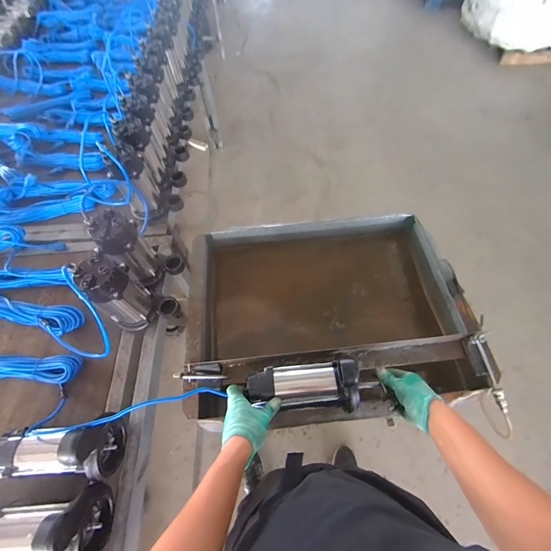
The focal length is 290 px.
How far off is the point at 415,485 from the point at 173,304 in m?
1.284

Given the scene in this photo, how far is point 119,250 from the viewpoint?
0.681 metres

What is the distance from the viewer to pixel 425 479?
1214 mm

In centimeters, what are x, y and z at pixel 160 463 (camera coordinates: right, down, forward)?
(-52.0, 85.1, 130.2)

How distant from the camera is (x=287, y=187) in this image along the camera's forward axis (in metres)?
1.975

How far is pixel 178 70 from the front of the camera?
126.8 cm

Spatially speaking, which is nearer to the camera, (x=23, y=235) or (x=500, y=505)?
(x=500, y=505)

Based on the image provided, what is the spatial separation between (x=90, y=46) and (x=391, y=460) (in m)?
2.475

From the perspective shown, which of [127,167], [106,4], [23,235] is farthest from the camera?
[106,4]

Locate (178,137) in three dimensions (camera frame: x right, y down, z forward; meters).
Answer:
(-0.385, -0.547, 1.137)

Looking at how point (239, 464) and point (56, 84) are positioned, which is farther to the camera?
point (56, 84)

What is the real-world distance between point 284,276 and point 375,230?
35.4cm

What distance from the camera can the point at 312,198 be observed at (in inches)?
75.71

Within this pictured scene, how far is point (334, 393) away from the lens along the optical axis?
1.974ft

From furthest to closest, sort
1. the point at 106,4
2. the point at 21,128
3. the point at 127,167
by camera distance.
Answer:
the point at 106,4 → the point at 21,128 → the point at 127,167

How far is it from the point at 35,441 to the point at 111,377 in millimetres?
182

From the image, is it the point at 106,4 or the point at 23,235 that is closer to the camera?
the point at 23,235

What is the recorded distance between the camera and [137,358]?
0.749m

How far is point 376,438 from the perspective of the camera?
51.41 inches

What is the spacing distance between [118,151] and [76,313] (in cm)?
46.0

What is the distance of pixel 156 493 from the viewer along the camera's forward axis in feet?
4.107

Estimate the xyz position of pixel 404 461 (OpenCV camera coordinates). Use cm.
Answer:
(56.5, 81.3, 125.5)

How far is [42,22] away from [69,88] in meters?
0.611
